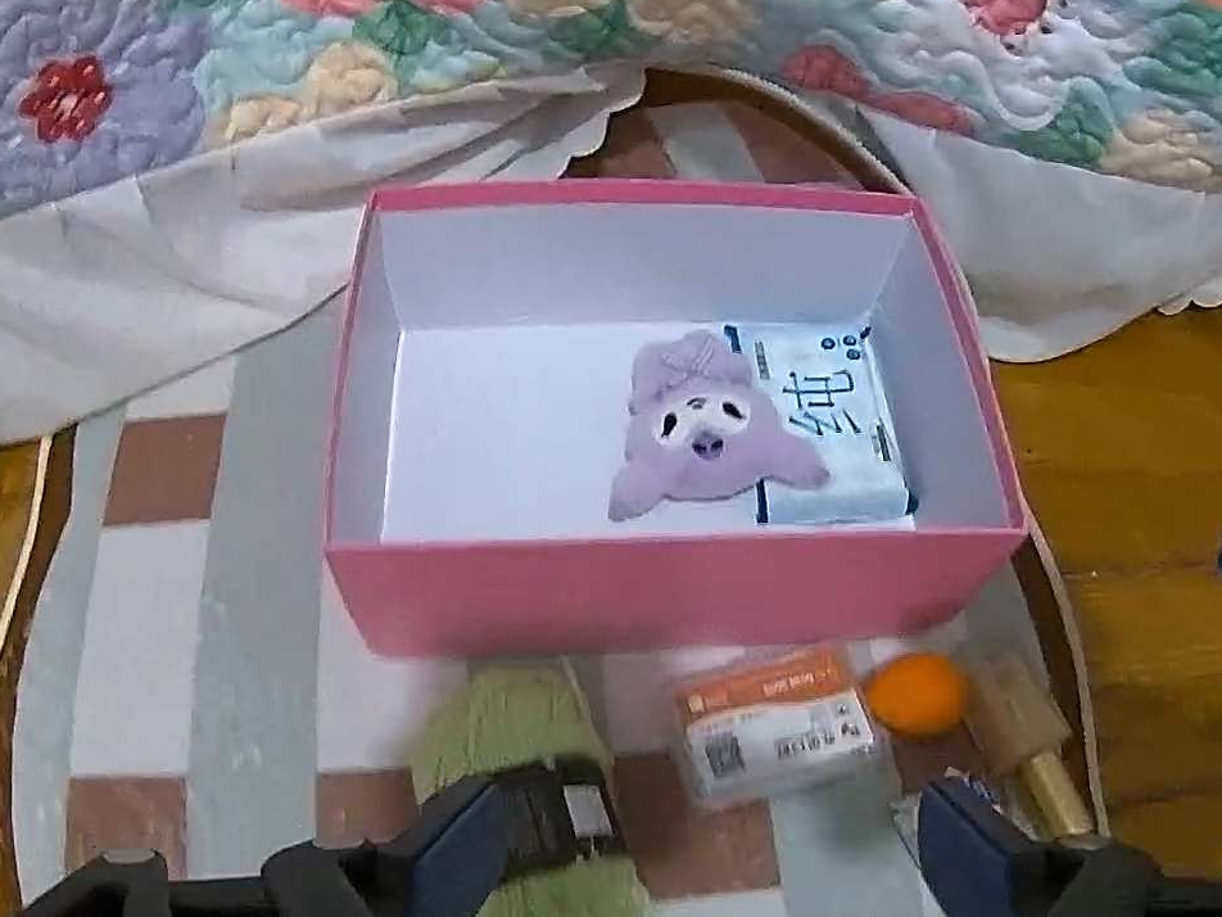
<question>how wide would u say the orange ball is</question>
<answer>~44 mm</answer>
<question>What is the depth value of the pink box?</question>
<answer>~510 mm</answer>
<question>What's the depth to the orange ball?</question>
<answer>~422 mm</answer>
